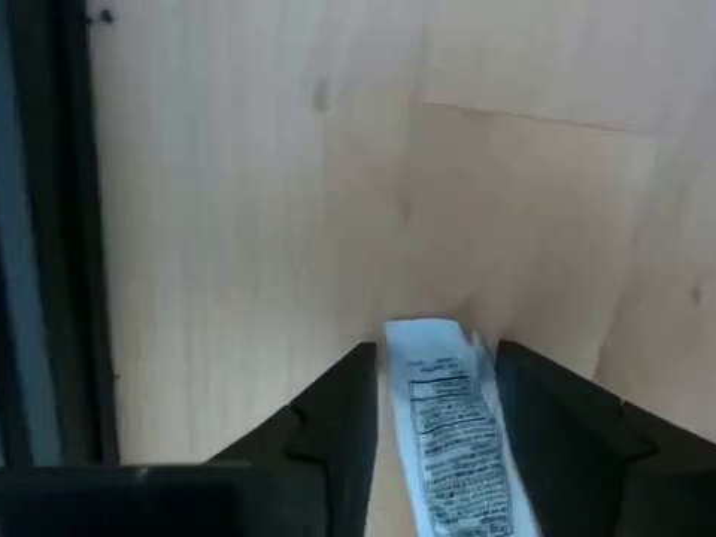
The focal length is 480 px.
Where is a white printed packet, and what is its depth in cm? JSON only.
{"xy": [440, 425], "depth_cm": 10.0}
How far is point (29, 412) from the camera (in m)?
0.106
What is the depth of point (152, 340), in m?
0.106
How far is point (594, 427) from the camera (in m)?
0.066
